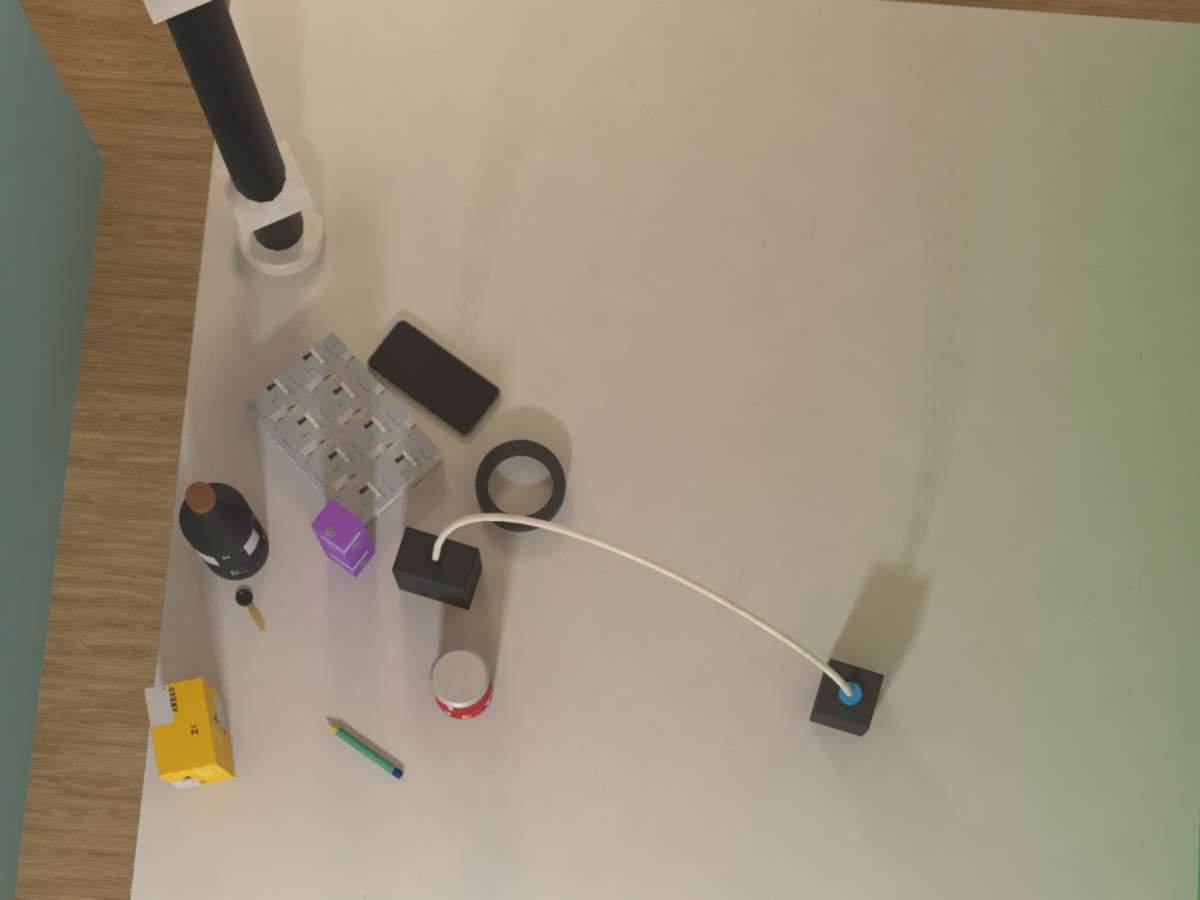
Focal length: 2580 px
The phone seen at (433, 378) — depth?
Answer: 3.01 meters
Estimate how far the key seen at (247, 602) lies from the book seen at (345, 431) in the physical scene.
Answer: 0.22 meters
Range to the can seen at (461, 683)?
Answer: 2.82 meters
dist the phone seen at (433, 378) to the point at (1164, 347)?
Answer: 0.86 meters
